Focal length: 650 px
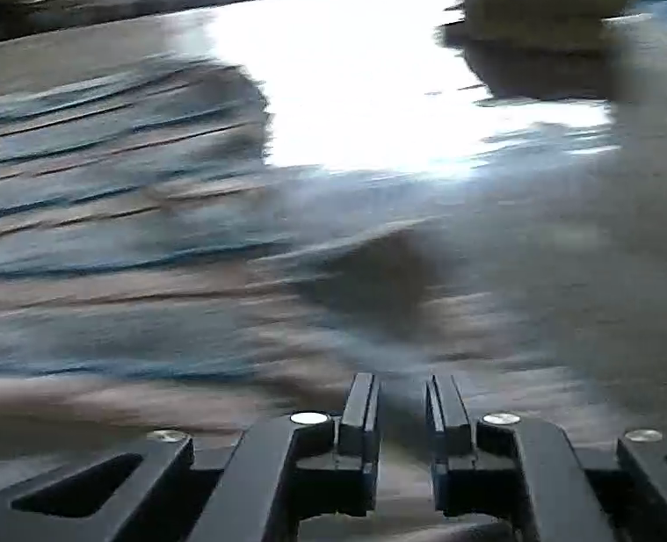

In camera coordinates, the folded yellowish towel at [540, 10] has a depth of 45.5 centimetres.
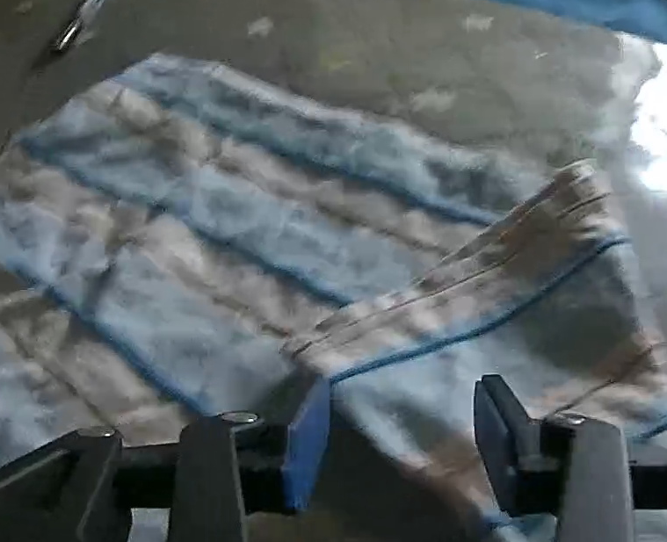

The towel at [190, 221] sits 27.5 centimetres from the camera.
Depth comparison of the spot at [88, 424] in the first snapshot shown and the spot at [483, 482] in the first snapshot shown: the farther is the spot at [88, 424] in the first snapshot shown.
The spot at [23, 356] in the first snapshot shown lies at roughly 24.1 centimetres from the camera.
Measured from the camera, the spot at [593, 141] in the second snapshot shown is 30.1 centimetres away.
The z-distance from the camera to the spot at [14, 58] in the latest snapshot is 43.4 centimetres.
